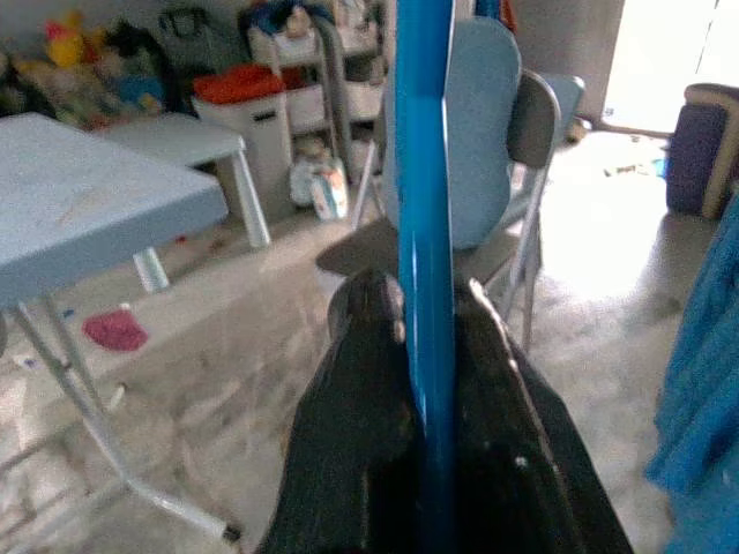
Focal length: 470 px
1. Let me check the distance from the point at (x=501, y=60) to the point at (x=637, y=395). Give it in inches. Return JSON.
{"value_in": 31.3}
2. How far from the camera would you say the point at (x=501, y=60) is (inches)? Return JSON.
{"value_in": 33.6}
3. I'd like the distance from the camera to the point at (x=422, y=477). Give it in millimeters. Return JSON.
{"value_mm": 62}
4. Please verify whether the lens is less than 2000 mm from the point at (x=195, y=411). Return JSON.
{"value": true}
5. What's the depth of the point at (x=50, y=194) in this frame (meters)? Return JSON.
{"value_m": 0.532}
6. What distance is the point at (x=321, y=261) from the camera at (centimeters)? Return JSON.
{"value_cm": 93.7}
